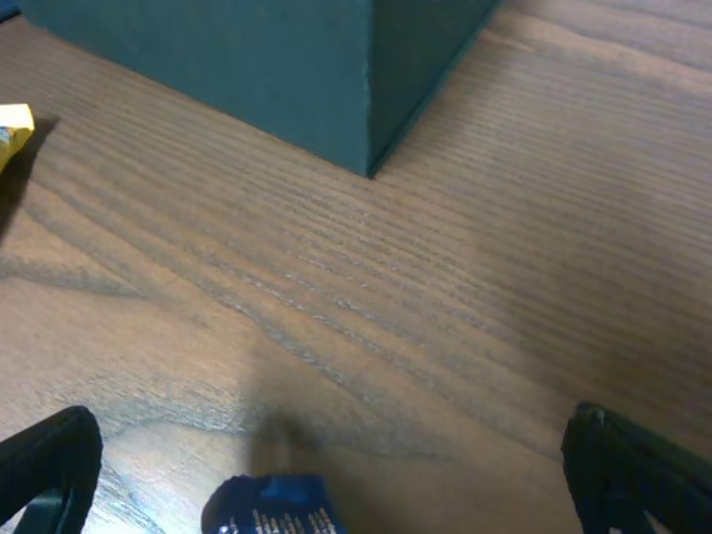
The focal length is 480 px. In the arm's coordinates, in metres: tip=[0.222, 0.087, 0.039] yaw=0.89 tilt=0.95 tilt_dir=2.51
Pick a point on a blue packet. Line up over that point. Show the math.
Blue packet: pixel (278, 503)
Where the gripper would land: (339, 472)
Gap right in the picture ≈ -0.014 m
Gap up in the picture ≈ -0.009 m
Picture right, in the arm's axes = (cos(yaw), sin(yaw)) = (cos(0.89), sin(0.89)) = (0.629, 0.777)
Picture up, in the arm's axes = (-sin(yaw), cos(yaw)) = (-0.777, 0.629)
Move = gap right × picture right + gap up × picture up = -0.014 × (0.629, 0.777) + (-0.009) × (-0.777, 0.629) = (-0.002, -0.017) m
Goal = tip + move = (0.222, 0.087) + (-0.002, -0.017) = (0.220, 0.070) m
Distance to move = √((-0.002)² + (-0.017)²) = 0.017 m
Already lined up (within 0.02 m)? 0.017 < 0.02, so yes
